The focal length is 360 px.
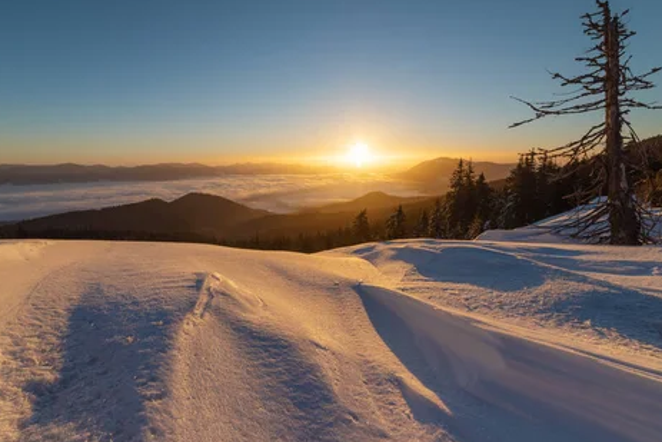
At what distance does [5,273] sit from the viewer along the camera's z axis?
5.65 metres

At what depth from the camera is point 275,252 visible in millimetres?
8727

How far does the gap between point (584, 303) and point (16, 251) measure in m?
9.82

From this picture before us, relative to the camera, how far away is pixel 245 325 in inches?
168

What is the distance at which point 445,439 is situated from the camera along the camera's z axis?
291 centimetres

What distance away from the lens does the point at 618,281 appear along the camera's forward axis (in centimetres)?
514

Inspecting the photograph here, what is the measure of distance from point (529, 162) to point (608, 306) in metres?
48.1

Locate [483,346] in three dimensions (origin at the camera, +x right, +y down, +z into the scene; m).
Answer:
(1.59, 1.34, 3.88)

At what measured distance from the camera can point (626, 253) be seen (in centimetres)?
668

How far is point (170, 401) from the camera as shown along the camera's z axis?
2967mm

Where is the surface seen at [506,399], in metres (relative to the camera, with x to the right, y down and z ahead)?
(1.56, 1.61, 3.30)

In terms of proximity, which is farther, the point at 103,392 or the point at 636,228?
the point at 636,228

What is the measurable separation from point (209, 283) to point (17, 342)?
230 centimetres

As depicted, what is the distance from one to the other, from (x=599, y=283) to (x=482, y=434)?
312cm

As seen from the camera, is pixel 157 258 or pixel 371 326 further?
pixel 157 258

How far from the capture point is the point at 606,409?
9.51ft

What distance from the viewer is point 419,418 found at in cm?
315

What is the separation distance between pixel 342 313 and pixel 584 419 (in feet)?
9.95

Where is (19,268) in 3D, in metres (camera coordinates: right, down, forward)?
(-5.59, 0.86, 6.04)

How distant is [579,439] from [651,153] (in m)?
9.60

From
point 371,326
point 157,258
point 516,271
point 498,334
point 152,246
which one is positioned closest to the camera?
point 498,334

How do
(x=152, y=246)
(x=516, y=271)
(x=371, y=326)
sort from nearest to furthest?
1. (x=371, y=326)
2. (x=516, y=271)
3. (x=152, y=246)

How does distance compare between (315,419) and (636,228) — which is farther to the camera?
(636,228)
